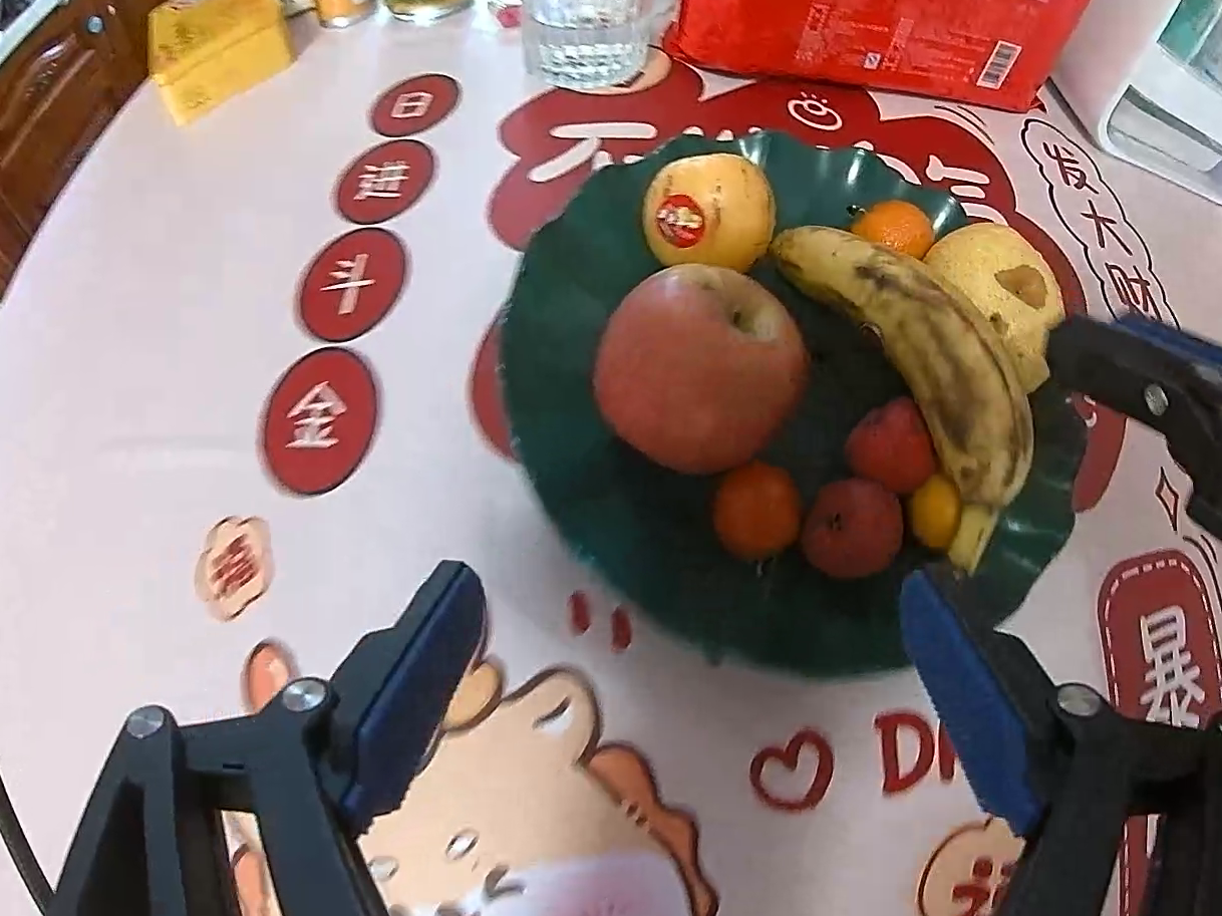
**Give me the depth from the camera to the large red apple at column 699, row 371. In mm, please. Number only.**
176

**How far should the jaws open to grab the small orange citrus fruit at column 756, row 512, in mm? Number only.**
29

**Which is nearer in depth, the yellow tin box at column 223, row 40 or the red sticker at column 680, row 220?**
red sticker

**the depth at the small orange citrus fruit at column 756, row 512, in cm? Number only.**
19.2

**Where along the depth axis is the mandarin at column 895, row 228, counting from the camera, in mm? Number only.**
242

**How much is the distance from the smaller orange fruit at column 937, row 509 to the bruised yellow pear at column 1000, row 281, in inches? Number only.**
3.6

